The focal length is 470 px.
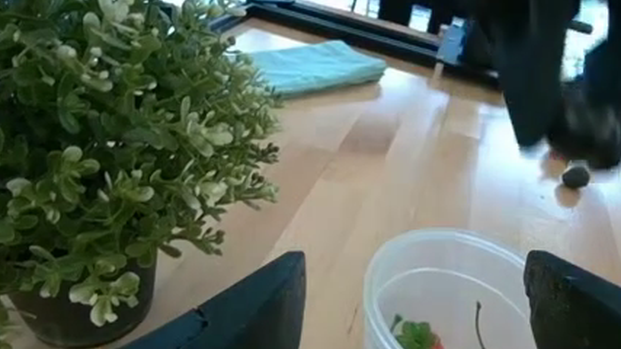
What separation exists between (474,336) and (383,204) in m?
0.162

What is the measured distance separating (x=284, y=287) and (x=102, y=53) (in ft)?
0.390

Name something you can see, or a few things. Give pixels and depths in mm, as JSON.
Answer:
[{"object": "plant", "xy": [58, 133], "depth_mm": 173}, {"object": "cup", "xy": [457, 323], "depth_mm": 282}, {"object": "cloth", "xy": [314, 66], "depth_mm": 616}]

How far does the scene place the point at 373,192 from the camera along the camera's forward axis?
43.0 centimetres

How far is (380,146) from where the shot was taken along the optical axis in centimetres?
50.0

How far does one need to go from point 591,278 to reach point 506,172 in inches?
17.33

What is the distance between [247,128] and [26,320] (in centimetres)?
16.3

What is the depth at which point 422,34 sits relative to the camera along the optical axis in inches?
32.01

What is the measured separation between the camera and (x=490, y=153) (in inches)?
20.47

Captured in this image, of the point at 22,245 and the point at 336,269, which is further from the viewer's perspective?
the point at 336,269

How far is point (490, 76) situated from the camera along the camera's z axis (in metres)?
0.691

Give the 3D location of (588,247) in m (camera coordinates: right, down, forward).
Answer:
(0.254, 0.067, 0.400)

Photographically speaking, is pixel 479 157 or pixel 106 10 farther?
pixel 479 157

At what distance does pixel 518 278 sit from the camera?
0.830 feet

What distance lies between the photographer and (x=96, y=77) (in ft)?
0.546

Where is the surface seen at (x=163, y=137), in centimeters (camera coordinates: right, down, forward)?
(-5.1, -1.3, 17.5)

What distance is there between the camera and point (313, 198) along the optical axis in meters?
0.411

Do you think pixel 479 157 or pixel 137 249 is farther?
pixel 479 157
